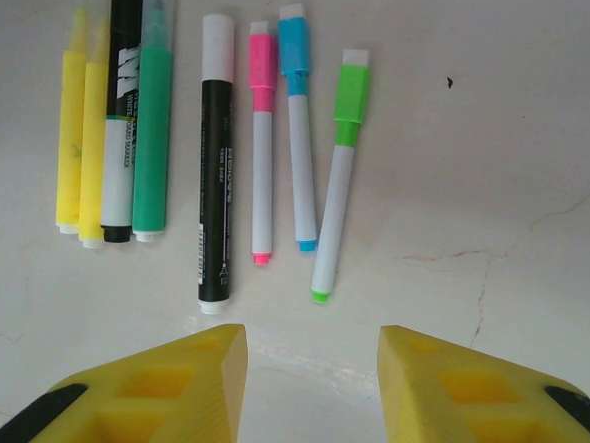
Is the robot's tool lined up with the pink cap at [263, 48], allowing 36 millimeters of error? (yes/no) No.
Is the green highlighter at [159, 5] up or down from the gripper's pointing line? up
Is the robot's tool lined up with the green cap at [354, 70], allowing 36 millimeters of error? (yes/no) No.
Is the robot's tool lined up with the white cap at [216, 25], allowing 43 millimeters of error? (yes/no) No.
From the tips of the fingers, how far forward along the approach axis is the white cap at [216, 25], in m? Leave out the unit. 0.134
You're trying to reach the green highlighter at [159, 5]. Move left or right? left
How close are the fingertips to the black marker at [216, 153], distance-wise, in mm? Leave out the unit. 118
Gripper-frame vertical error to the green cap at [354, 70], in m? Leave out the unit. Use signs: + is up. 0.047
